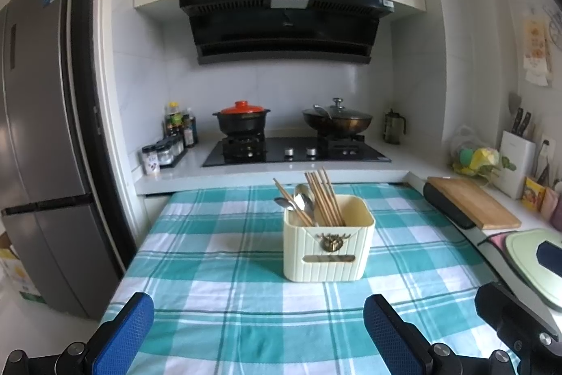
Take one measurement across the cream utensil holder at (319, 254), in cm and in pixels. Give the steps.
Actual size ≈ 15.7 cm
Edge pixels: (283, 239), (372, 238)
Size in the image = √((372 - 283)² + (239 - 238)²) = 89 px
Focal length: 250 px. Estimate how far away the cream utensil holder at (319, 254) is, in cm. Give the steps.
Depth = focal length · actual size / size in the image = 250 · 15.7 / 89 = 44.1 cm
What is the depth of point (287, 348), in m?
0.350
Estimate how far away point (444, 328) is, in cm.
32.4
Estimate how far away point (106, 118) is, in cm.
65.4
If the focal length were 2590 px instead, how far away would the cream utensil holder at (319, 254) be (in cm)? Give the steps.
Depth = focal length · actual size / size in the image = 2590 · 15.7 / 89 = 456.9 cm
